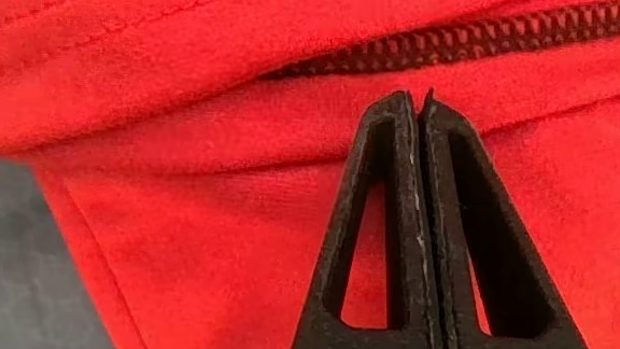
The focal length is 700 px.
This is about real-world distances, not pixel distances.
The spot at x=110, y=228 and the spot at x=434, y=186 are 0.067 meters apart.
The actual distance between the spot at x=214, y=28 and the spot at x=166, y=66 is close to 0.011 meters.
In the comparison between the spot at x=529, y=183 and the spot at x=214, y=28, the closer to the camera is the spot at x=214, y=28.
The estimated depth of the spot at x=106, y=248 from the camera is 0.139 meters.
